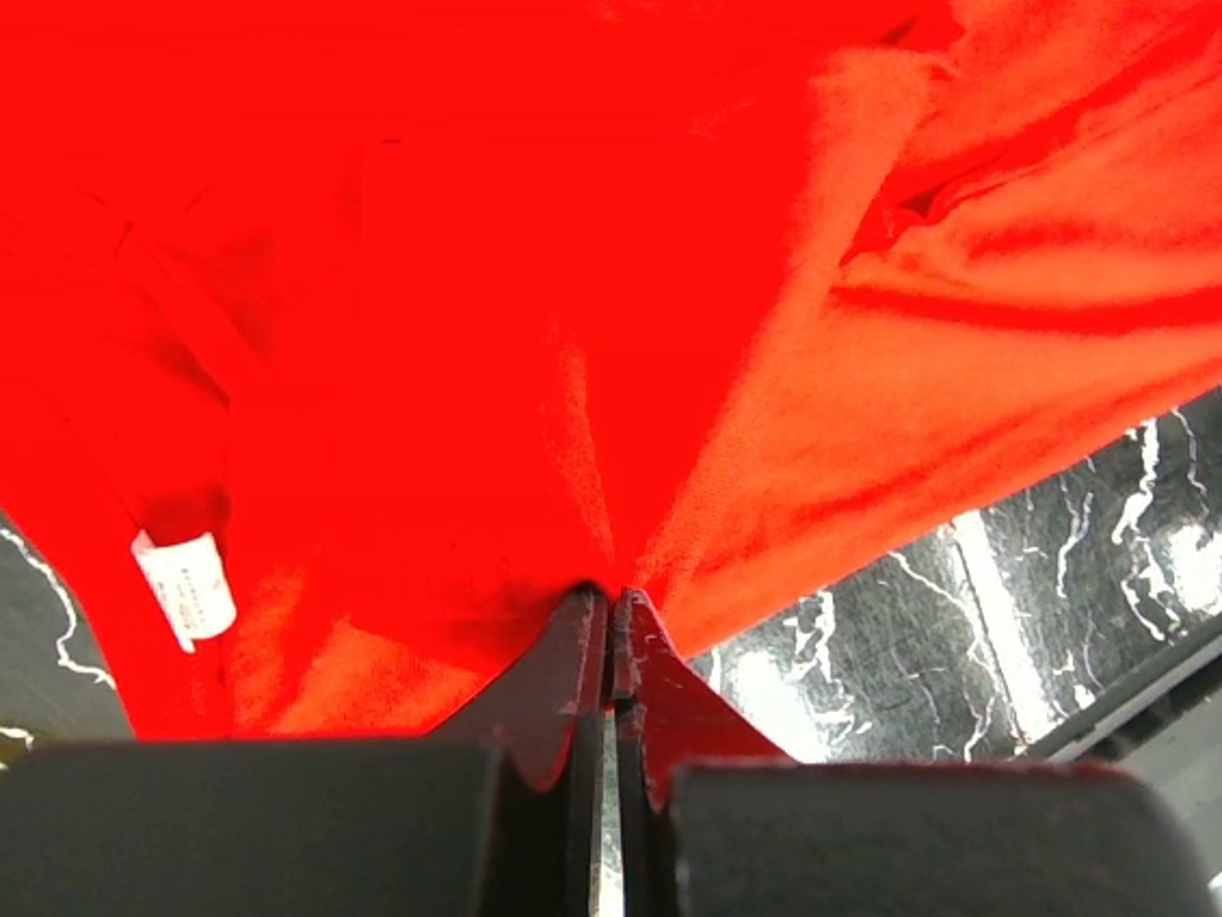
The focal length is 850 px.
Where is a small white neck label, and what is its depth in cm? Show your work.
Position in the image: (184, 574)
Opposite edges: (156, 597), (221, 564)
Span in pixels = sqrt((221 - 156)^2 + (597 - 564)^2) = 73 px
Actual span: about 1.7 cm
Depth = focal length * actual span / span in pixels = 850 * 1.7 / 73 = 19.8 cm
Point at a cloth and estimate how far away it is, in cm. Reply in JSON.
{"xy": [470, 290], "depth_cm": 19.5}
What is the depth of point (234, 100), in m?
0.185
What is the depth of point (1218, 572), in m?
0.354
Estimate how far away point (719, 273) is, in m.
0.204
